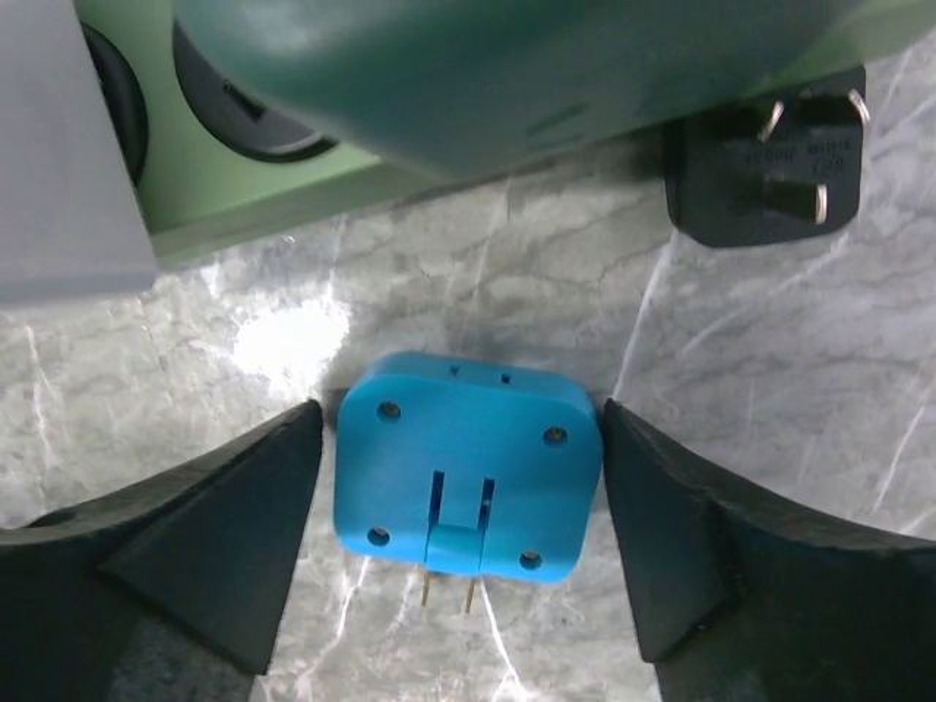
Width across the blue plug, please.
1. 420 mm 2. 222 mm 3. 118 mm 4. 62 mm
4
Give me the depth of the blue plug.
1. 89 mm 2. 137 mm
2
